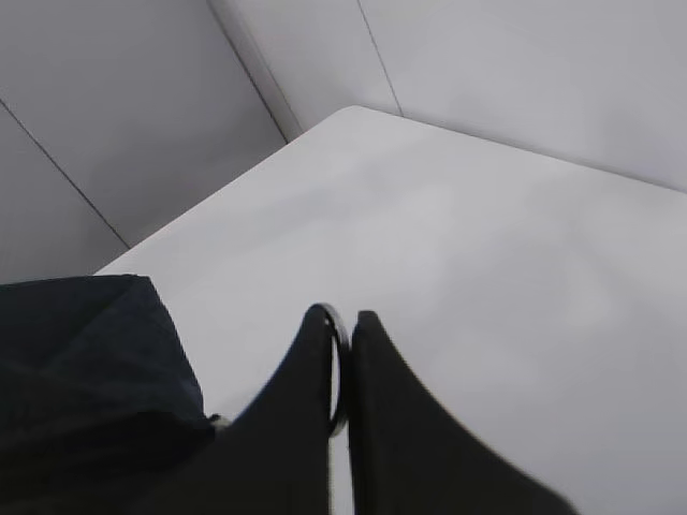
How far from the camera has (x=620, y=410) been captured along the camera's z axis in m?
0.27

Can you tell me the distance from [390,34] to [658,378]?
44.1 centimetres

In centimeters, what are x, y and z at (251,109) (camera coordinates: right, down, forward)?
(-19.0, -25.9, 106.8)

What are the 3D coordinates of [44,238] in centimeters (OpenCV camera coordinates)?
(-52.2, 0.2, 92.1)

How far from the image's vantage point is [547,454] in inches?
10.76

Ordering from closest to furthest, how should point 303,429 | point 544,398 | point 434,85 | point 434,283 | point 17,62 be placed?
point 303,429 < point 544,398 < point 434,283 < point 434,85 < point 17,62

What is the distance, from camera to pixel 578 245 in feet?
1.21

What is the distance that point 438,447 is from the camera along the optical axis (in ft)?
0.23

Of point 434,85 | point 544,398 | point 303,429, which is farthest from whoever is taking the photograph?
point 434,85

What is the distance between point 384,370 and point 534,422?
23.2 centimetres

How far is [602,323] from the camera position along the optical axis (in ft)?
1.03

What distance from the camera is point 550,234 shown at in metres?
0.39

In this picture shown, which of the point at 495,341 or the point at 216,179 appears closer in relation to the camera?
the point at 495,341

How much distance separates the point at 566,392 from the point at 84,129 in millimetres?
873

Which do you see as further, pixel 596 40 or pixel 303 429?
pixel 596 40

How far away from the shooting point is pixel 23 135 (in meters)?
0.86

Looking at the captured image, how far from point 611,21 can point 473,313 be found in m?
0.21

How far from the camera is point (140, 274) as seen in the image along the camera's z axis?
0.62 m

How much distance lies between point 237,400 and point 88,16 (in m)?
0.74

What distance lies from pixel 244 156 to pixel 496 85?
69.3 cm

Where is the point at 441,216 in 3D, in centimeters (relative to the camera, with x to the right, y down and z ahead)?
(8.4, -1.9, 45.7)

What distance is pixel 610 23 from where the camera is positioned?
0.35 meters

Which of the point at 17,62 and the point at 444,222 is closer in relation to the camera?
the point at 444,222
